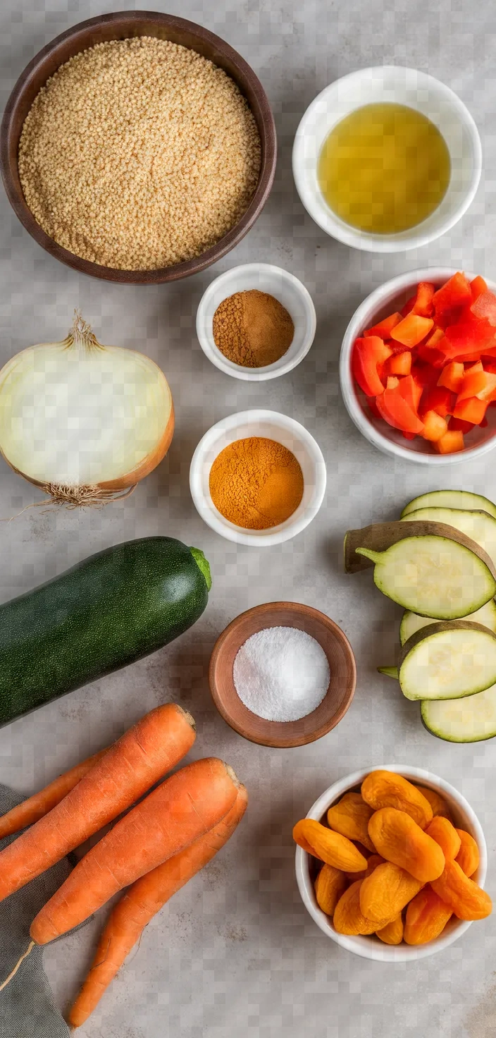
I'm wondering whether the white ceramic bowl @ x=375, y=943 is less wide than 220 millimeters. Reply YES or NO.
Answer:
YES.
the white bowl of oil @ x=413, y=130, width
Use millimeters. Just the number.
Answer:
95
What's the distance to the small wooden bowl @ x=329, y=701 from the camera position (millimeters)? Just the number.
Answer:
458
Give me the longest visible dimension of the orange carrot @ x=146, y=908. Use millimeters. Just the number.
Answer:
151
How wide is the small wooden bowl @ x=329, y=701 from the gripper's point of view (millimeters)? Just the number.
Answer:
72
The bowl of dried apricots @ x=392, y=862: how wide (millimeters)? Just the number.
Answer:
92
